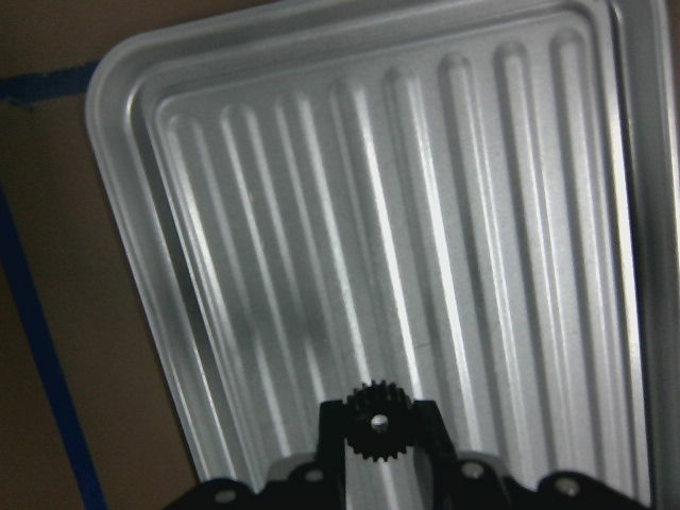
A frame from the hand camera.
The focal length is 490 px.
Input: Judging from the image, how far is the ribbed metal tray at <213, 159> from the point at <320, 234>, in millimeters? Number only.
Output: 49
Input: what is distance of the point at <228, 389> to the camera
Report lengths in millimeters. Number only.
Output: 203
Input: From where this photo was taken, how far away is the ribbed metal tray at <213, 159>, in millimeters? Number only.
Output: 183
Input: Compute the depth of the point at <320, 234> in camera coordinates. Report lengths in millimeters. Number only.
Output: 190
